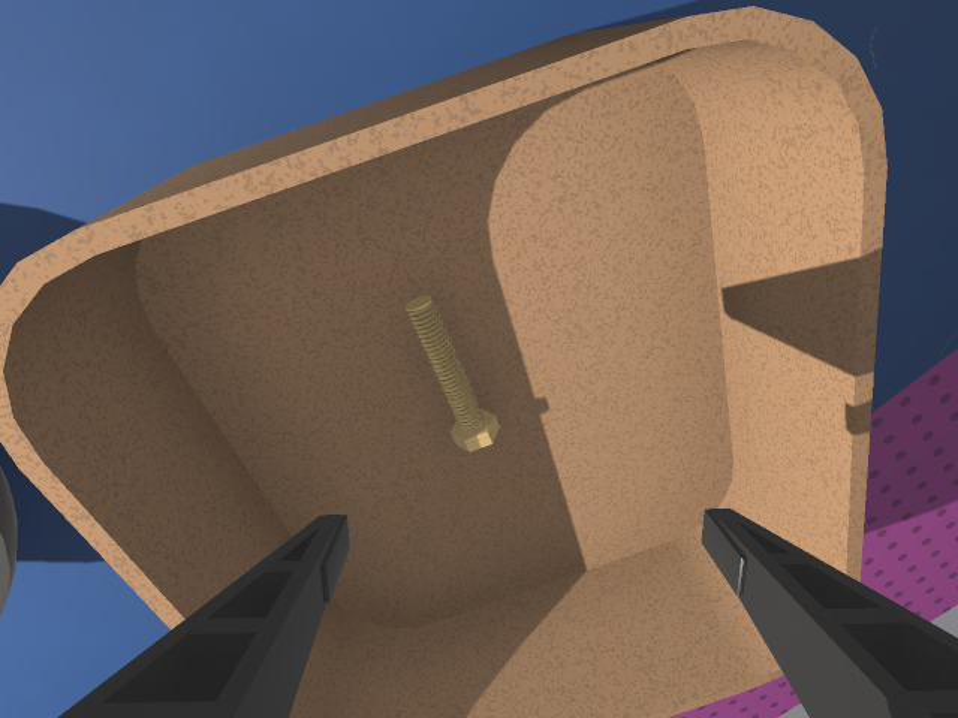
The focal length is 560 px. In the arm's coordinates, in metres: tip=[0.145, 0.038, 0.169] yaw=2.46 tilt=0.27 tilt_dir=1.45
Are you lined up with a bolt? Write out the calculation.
Bolt: pixel (452, 377)
Going straight down, the gripper lands at: (471, 355)
Offset right in the picture ≈ -0.009 m
Offset up in the picture ≈ -0.002 m
Picture right, in the arm's axes = (cos(yaw), sin(yaw)) = (cos(2.46), sin(2.46)) = (-0.777, 0.630)
Picture up, in the arm's axes = (-sin(yaw), cos(yaw)) = (-0.630, -0.777)
Move = offset right · picture right + offset up · picture up = -0.009 · (-0.777, 0.630) + (-0.002) · (-0.630, -0.777) = (0.008, -0.004) m
Goal = tip + move = (0.145, 0.038) + (0.008, -0.004) = (0.153, 0.034) m
Distance to move = √(0.008² + (-0.004)²) = 0.009 m
Lined up (within 0.02 m)? 0.009 < 0.02, so yes
